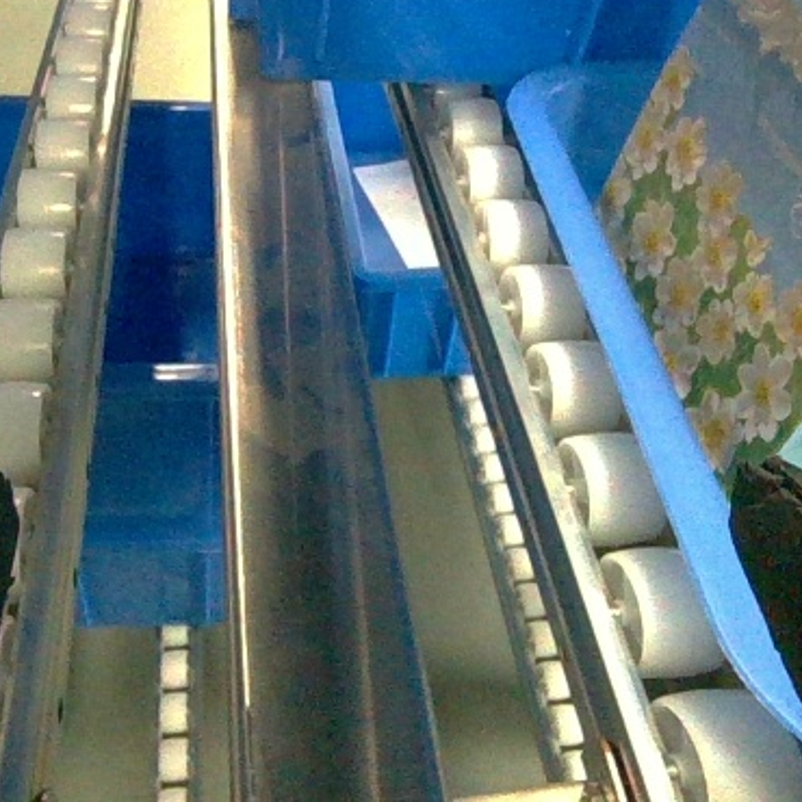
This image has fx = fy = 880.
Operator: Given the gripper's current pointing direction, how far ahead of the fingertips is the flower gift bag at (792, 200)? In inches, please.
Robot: About 4.5 inches.
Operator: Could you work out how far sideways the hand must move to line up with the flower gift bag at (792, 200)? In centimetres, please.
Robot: My estimate is 10.6 centimetres to the right.
